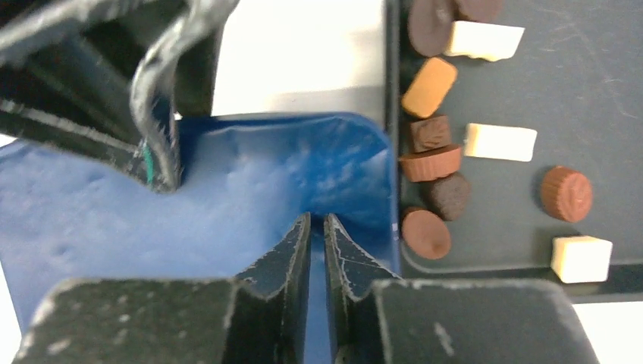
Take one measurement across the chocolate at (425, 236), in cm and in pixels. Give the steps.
Actual size ≈ 2.6 cm
Opposite edges: (417, 253), (436, 215)
Size in pixels = √((436 - 417)² + (253 - 215)²) = 42 px
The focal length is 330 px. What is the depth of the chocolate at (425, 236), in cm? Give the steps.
Depth = focal length × actual size / size in pixels = 330 × 2.6 / 42 = 20.4 cm
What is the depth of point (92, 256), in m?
0.15
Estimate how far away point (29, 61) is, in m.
0.08
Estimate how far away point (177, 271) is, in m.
0.15
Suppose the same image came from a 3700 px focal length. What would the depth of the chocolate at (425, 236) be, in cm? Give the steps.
Depth = focal length × actual size / size in pixels = 3700 × 2.6 / 42 = 229.0 cm
